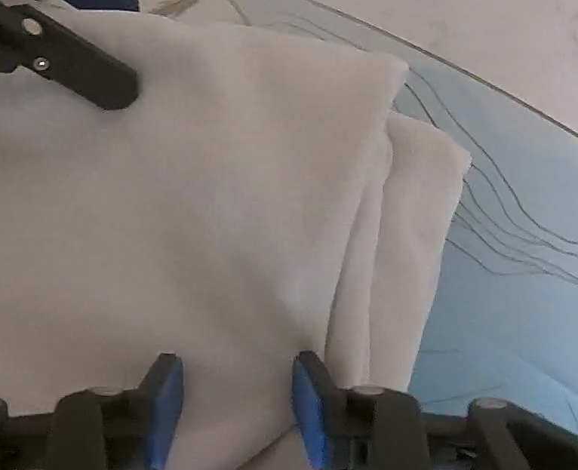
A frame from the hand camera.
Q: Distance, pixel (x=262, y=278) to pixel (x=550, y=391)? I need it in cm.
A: About 13.7 cm
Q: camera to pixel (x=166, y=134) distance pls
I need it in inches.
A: About 6.8 in
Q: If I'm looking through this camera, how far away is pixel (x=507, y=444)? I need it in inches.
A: About 2.9 in
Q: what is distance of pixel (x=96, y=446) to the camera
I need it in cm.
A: About 7.3 cm
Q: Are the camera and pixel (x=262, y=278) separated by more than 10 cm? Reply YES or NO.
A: YES
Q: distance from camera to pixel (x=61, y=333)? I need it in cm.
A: About 16.0 cm
